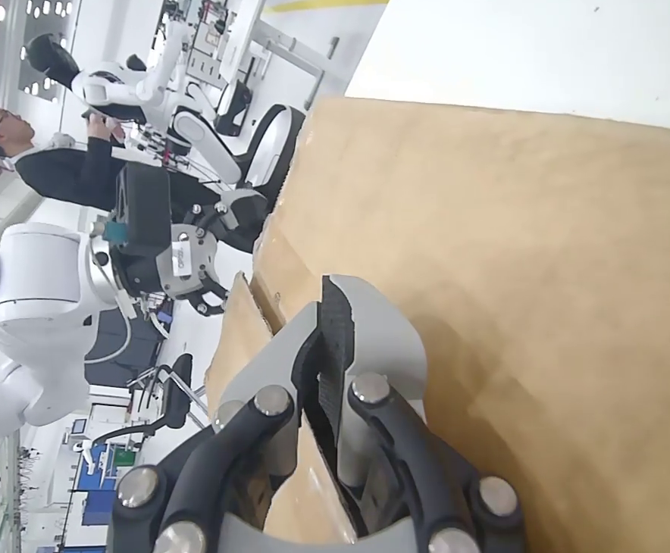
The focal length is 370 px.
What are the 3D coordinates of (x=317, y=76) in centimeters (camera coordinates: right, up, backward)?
(-12.3, 129.5, -242.5)

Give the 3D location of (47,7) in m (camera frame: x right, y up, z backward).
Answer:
(-4.595, 4.318, -5.606)

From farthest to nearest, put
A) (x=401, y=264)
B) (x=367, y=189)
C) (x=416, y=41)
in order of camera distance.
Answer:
(x=416, y=41), (x=367, y=189), (x=401, y=264)

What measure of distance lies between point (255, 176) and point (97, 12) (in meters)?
6.15

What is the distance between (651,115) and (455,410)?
0.731 ft

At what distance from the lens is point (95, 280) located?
1.111 ft

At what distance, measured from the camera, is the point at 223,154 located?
2118mm

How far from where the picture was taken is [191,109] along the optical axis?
6.581 ft

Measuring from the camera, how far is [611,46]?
0.779 feet

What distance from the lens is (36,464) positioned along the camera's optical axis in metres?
5.33

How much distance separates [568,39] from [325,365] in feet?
1.03

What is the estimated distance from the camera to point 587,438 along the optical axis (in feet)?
0.26

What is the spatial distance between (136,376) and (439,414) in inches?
244.09

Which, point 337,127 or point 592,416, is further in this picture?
point 337,127

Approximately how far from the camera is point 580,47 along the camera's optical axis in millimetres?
258

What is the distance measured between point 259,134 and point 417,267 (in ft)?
7.52

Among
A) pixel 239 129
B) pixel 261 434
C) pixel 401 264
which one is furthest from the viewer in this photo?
pixel 239 129

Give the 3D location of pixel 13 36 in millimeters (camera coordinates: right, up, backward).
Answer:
(-5230, 3928, -5647)

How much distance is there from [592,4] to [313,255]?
0.28m

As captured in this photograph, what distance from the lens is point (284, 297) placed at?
19.8 centimetres

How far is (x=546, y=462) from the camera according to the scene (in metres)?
0.08

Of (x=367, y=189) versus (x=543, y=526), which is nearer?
(x=543, y=526)

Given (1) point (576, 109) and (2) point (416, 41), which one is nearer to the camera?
(1) point (576, 109)
